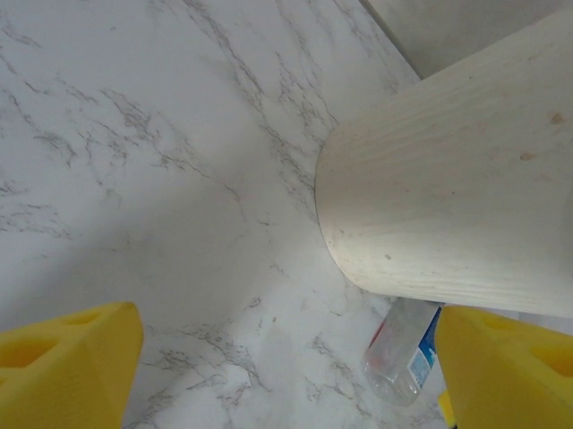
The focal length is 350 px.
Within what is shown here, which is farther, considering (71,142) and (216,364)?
(216,364)

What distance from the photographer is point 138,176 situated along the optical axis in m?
0.26

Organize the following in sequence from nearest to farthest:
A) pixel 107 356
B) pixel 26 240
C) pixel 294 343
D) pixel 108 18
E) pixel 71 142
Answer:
pixel 107 356 → pixel 26 240 → pixel 71 142 → pixel 108 18 → pixel 294 343

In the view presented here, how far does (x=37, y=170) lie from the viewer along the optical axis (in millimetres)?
215

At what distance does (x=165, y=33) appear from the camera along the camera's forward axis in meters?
0.28

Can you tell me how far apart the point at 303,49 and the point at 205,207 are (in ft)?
0.74

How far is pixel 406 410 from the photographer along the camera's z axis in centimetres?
42.6

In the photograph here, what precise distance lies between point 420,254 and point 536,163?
0.11 m

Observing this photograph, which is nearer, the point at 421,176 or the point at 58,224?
the point at 58,224

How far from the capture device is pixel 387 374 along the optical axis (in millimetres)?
337

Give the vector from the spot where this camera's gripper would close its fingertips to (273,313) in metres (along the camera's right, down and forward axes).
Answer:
(-0.012, 0.061, 0.222)

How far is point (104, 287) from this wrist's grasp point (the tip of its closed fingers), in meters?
0.18

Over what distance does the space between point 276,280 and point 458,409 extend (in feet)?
0.81

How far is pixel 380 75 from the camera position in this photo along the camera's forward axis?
1.602 feet

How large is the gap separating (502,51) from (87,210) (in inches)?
12.27

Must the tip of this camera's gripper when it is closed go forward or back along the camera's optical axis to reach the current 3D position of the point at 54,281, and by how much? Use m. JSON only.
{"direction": "forward", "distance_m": 0.118}

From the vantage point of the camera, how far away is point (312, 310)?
0.35 meters

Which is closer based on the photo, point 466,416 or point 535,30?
point 466,416

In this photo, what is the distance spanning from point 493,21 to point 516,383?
1.903 ft

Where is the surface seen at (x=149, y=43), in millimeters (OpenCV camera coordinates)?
(-107, -134, 274)

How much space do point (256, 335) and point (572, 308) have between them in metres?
0.23

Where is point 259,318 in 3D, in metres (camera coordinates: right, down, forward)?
(-0.023, 0.092, 0.306)

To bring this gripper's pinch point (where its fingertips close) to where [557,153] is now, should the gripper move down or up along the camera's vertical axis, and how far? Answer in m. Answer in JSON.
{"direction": "up", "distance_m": 0.064}

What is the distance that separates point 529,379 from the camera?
61 millimetres

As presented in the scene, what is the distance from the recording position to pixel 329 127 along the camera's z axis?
1.317 ft

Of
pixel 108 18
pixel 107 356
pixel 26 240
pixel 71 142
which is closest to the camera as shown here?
pixel 107 356

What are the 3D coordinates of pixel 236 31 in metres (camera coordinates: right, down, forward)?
(-0.046, -0.173, 0.332)
